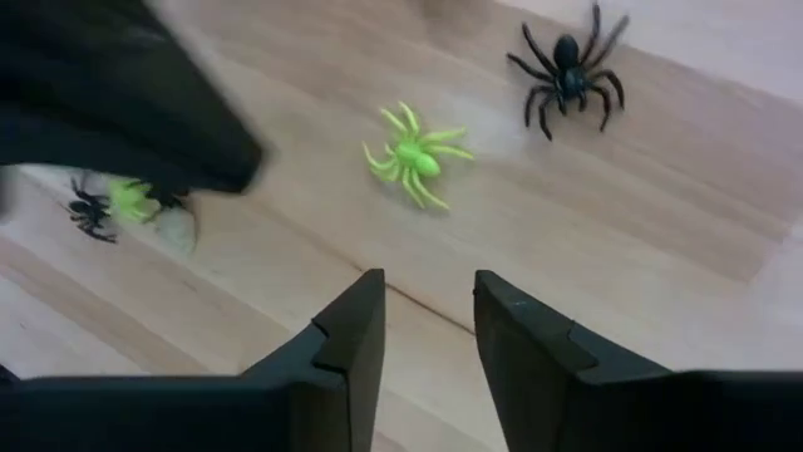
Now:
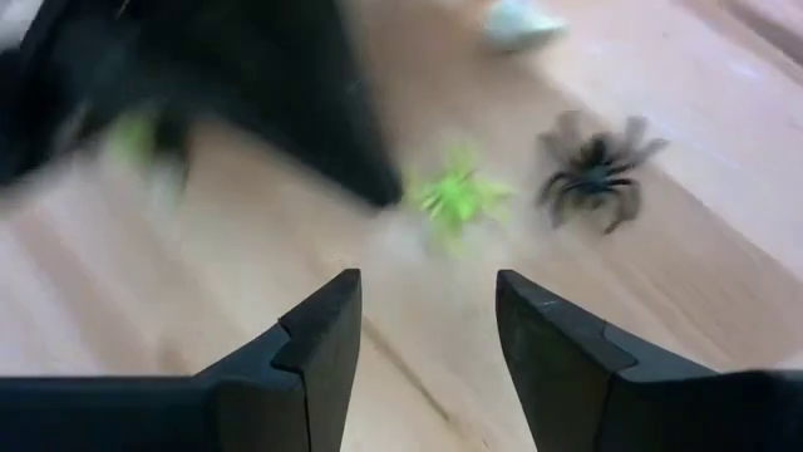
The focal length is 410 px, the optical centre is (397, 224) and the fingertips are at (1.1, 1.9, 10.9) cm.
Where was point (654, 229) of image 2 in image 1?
[649, 110]
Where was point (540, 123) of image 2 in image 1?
[501, 45]
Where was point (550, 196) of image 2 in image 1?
[532, 114]
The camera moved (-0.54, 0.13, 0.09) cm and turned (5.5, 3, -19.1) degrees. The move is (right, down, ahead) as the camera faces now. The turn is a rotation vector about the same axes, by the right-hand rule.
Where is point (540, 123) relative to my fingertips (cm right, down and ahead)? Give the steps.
Match in image 1: (501, 45)
Lens distortion: small
Corrected for the turn = (501, 45) rotated by (-5.5, -3, 19.1) degrees = (520, 129)
Parallax in x = 520 - 540 = -20 px
Pixels from centre = 520 - 397 = 123 px
Depth = (focal length × move right - pixels from centre × move ahead) / parallax = (410 × (-0.54) - 123 × 0.09) / (-20) = (-221.4 - 11.07) / (-20) = -232.47 / (-20) = 11.6 cm
Right of the camera = (x - centre x) × depth / focal length = (540 - 397) × 11.6 / 410 = 4.0 cm
Down from the camera = (y - centre y) × depth / focal length = (123 - 224) × 11.6 / 410 = -2.9 cm
Offset = (right, down, depth) - fingertips = (4.0, -2.9, 11.6) - (1.1, 1.9, 10.9) = (2.9, -4.8, 0.7) cm
Is that point where the fingertips would close? no
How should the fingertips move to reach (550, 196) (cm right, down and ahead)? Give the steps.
Match in image 1: (532, 114)
Lens distortion: small
Corrected for the turn = (532, 114) rotated by (-5.5, -3, 19.1) degrees = (528, 201)
Parallax in x = 528 - 550 = -22 px
Pixels from centre = 528 - 397 = 131 px
Depth = (focal length × move right - pixels from centre × move ahead) / parallax = (410 × (-0.54) - 131 × 0.09) / (-22) = (-221.4 - 11.79) / (-22) = -233.19 / (-22) = 10.6 cm
Right of the camera = (x - centre x) × depth / focal length = (550 - 397) × 10.6 / 410 = 4.0 cm
Down from the camera = (y - centre y) × depth / focal length = (196 - 224) × 10.6 / 410 = -0.7 cm
Offset = (right, down, depth) - fingertips = (4.0, -0.7, 10.6) - (1.1, 1.9, 10.9) = (2.9, -2.6, -0.3) cm
Is that point where the fingertips would close? no
